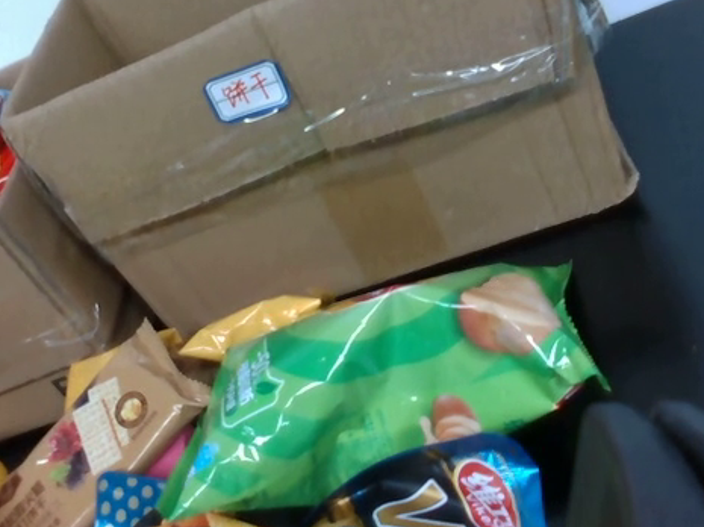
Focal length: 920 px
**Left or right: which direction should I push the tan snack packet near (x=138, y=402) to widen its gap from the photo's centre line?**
left

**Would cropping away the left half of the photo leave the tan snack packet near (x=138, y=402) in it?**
no

